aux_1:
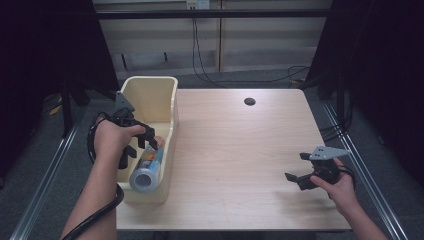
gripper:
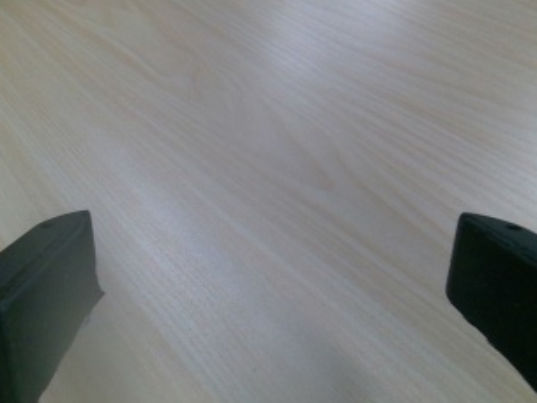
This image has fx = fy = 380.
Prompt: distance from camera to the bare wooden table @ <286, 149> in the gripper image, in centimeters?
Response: 20.9 cm

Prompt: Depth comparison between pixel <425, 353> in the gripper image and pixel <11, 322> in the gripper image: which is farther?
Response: pixel <425, 353> in the gripper image

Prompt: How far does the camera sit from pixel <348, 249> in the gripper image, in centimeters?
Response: 17.7 cm

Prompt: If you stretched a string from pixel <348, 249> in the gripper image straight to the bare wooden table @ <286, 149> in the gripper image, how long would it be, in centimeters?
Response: 6.5 cm

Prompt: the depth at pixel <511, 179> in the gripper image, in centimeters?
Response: 21.1 cm

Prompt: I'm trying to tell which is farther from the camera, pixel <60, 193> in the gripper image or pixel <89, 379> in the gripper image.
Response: pixel <60, 193> in the gripper image

